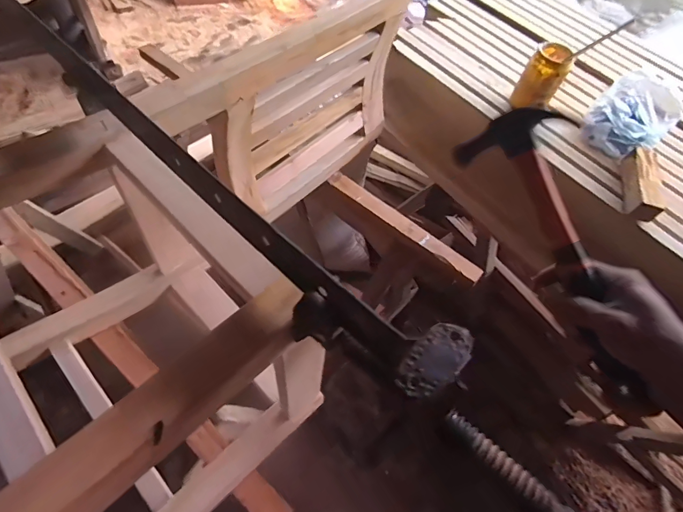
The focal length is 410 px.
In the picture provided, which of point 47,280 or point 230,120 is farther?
point 47,280

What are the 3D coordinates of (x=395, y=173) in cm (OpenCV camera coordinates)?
(23.5, -37.3, 185.5)

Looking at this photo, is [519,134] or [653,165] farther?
[653,165]

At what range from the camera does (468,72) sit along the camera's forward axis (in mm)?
1173

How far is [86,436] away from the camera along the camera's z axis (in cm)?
30.1

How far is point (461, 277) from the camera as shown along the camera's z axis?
94.1cm

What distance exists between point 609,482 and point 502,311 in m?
0.676

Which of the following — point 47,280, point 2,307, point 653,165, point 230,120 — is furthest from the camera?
point 2,307

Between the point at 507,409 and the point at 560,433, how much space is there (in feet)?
0.601

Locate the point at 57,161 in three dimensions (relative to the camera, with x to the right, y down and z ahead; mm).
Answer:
(-362, -120, 494)

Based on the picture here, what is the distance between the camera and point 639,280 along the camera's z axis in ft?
1.336

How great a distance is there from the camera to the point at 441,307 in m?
1.581

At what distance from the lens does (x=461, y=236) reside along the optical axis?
152.3cm

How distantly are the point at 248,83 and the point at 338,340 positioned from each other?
107.5 cm

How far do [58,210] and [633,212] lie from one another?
1615 mm

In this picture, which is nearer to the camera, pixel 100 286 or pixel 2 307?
pixel 2 307

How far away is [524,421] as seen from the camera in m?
1.524

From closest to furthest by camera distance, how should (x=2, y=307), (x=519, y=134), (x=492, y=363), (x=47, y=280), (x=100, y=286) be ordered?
(x=519, y=134)
(x=47, y=280)
(x=2, y=307)
(x=100, y=286)
(x=492, y=363)

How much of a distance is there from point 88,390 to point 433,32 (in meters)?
1.318

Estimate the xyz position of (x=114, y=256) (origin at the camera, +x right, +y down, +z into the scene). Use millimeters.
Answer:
(-811, 0, 1399)

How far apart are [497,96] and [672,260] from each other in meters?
0.562

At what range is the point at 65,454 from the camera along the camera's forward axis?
0.957 feet

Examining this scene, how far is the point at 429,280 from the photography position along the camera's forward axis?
1.039 meters
